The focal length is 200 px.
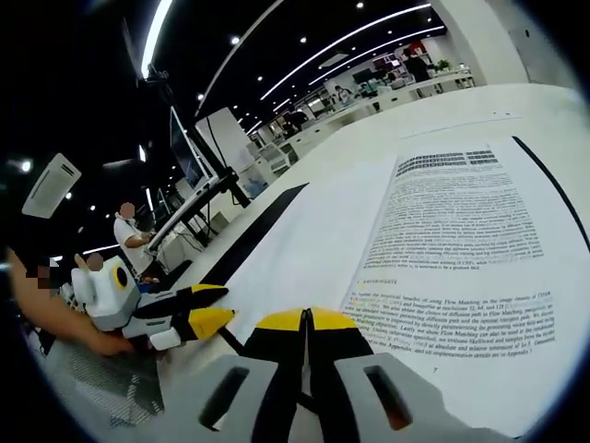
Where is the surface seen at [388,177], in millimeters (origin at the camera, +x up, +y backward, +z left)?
(59, -214, -104)

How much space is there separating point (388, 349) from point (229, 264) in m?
0.282

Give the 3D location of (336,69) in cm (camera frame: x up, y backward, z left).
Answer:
(506.2, -471.6, -107.5)

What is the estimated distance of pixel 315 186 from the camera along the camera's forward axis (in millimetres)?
348

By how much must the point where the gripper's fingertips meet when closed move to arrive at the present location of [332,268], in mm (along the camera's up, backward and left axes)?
(29, -26, -20)

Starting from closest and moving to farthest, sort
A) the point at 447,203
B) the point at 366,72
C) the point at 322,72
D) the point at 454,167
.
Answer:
the point at 447,203 → the point at 454,167 → the point at 366,72 → the point at 322,72

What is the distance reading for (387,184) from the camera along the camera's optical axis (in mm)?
204

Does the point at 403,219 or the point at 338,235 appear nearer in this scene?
the point at 403,219

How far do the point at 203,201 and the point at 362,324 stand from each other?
50.5 centimetres

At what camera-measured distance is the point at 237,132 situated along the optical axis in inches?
169.85

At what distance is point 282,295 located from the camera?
0.159 metres

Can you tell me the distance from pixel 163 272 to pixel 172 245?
0.403 m

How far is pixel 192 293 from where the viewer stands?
204 millimetres

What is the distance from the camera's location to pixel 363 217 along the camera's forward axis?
0.597ft

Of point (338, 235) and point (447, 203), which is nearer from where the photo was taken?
point (447, 203)

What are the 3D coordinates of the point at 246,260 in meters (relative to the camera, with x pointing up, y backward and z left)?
(-0.049, -0.269, 0.080)

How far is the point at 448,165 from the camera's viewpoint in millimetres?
158

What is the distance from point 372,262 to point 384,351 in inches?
2.61

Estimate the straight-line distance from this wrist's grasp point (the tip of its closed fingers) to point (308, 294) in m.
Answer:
0.019

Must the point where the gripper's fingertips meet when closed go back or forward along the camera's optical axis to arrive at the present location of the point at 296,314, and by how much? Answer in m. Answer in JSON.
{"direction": "back", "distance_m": 0.025}

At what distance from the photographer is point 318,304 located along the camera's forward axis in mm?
129

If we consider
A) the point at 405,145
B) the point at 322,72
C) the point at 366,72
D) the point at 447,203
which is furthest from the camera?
the point at 322,72

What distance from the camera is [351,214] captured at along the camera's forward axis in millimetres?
200

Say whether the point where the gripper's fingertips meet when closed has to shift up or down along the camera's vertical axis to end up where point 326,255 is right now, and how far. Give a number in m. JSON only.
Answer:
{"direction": "up", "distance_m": 0.037}

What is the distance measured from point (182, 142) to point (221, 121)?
4.669 metres

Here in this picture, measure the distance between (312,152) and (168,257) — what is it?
1587 mm

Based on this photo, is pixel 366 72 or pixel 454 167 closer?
pixel 454 167
